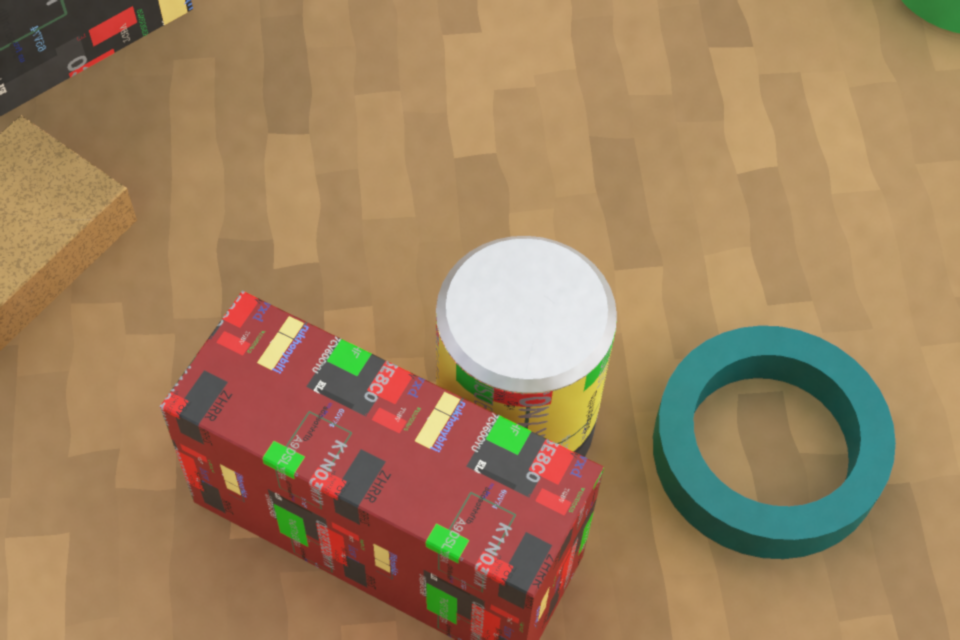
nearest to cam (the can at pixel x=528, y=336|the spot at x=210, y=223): The can at pixel x=528, y=336
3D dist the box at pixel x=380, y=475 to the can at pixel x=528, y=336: 3.2 inches
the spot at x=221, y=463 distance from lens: 24.6 inches
